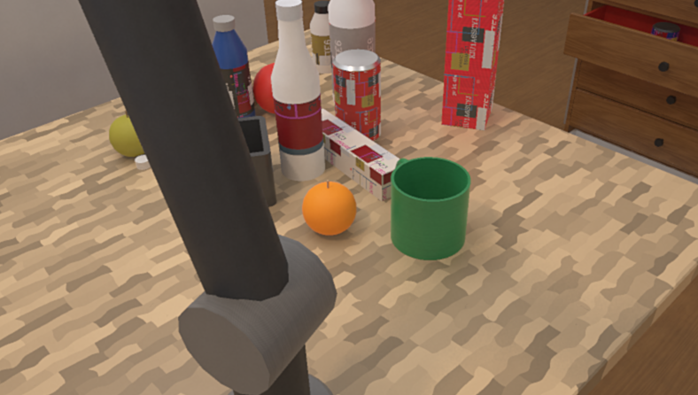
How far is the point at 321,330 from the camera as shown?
64.7cm

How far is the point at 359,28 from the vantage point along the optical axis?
94.7cm

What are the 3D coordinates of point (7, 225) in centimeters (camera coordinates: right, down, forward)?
(-42.2, 3.5, 80.5)

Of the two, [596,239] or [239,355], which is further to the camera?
[596,239]

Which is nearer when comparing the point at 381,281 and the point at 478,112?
the point at 381,281

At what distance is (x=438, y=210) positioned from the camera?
68.5 cm

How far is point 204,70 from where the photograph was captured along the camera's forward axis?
358mm

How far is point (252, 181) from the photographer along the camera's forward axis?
1.307 feet

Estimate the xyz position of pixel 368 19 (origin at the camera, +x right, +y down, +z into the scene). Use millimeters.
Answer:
(29, -261, 948)

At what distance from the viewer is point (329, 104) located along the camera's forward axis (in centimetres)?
103.6

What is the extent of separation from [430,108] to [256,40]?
1.872ft

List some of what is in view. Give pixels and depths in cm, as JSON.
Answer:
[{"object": "box", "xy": [358, 156], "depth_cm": 83.2}, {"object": "can", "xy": [358, 91], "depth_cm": 87.7}, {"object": "bottle", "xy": [297, 97], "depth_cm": 79.1}]

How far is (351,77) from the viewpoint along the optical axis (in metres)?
0.866

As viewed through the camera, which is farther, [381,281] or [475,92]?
[475,92]

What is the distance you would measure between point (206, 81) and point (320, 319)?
0.190m

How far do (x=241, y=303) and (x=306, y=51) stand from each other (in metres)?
0.441

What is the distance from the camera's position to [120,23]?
0.331 meters

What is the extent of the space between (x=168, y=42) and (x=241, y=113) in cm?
64.3
